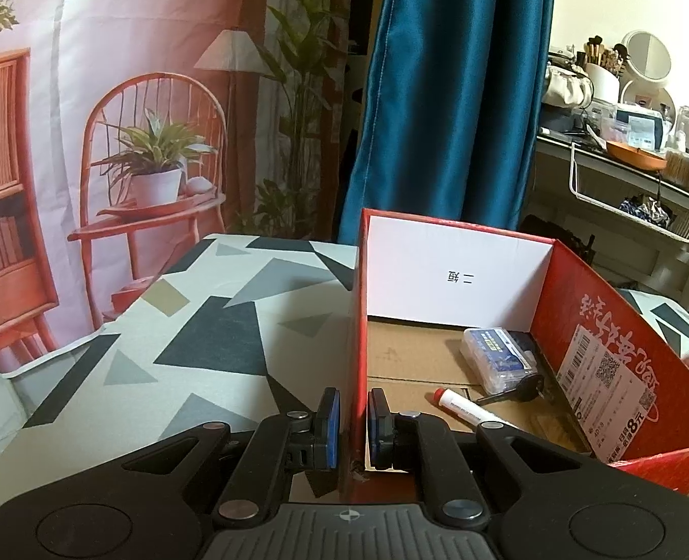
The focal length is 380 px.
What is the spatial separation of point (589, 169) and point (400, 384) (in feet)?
2.50

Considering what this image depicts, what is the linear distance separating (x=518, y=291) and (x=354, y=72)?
1171mm

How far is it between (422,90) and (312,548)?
23.66 inches

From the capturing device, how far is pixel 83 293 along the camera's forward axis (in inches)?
30.00

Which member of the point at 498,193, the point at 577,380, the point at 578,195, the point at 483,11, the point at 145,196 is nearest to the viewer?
the point at 577,380

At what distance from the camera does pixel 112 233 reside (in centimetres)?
79.0

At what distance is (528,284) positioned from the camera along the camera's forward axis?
1.312 feet

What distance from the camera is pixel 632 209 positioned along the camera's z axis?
660mm

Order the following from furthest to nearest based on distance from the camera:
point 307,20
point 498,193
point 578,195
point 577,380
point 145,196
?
point 307,20 > point 145,196 > point 578,195 > point 498,193 > point 577,380

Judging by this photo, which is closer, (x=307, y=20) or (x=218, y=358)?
(x=218, y=358)

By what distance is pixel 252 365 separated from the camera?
0.34 meters

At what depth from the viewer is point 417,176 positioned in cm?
60.3

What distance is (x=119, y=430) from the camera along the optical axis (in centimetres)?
24.7

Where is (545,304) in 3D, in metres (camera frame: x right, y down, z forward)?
(0.229, 0.025, 0.392)

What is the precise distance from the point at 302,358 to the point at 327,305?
0.355 ft

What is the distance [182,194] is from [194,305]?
610 mm

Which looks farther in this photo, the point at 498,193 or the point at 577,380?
the point at 498,193

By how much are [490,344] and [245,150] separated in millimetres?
923

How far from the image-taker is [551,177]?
1.17 m

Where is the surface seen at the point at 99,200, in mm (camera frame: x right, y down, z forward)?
(-564, -192, 736)

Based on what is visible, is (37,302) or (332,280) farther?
(37,302)

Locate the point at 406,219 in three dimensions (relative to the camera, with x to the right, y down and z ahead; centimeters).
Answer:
(6.3, -6.2, 38.3)

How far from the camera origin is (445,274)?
398 millimetres
